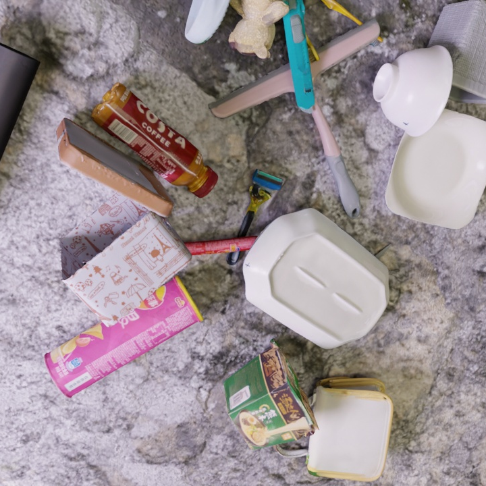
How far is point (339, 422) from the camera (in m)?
0.956
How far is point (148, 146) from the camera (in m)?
0.752
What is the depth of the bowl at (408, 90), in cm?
80.7
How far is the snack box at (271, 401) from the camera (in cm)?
91.0
